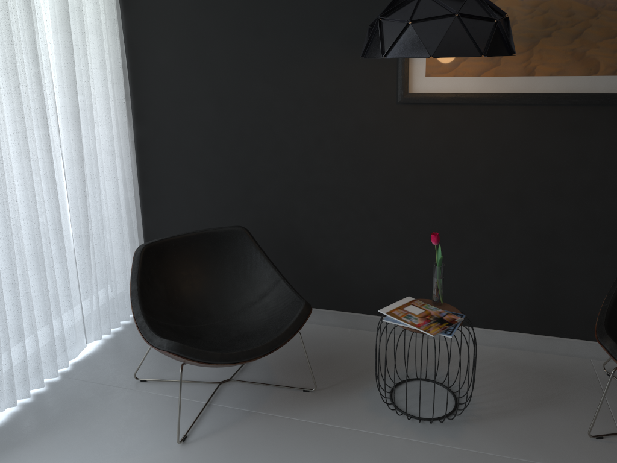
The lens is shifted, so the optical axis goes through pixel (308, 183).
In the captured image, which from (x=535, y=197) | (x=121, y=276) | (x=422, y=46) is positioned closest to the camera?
(x=422, y=46)

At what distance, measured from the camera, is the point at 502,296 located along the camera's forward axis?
2.87 metres

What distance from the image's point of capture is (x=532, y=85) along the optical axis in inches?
101

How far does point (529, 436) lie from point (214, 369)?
1.52m

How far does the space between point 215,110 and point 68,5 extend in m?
0.91

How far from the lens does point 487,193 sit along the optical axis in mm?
2761

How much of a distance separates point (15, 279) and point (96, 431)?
0.77 metres

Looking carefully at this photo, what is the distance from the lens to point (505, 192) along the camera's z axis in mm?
2734

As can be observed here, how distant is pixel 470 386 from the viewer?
2.59 m

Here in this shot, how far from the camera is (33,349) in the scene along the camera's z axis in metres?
2.58

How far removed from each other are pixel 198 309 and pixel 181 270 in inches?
8.7

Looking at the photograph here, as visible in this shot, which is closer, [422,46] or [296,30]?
[422,46]

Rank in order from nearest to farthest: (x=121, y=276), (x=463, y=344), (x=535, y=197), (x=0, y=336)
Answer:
(x=0, y=336) < (x=535, y=197) < (x=463, y=344) < (x=121, y=276)

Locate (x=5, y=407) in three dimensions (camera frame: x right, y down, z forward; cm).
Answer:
(-140, 103, 245)

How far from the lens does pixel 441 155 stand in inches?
110

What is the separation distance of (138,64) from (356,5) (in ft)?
4.41

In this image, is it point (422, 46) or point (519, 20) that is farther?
point (519, 20)

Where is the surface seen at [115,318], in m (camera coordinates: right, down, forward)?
(-1.15, 0.80, 3.18)

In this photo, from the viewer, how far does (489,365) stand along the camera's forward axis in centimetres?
277

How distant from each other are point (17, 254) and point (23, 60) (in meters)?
0.89

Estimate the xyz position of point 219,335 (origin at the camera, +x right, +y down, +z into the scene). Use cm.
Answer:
(-43, 73, 257)

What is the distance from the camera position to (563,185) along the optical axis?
8.69 ft
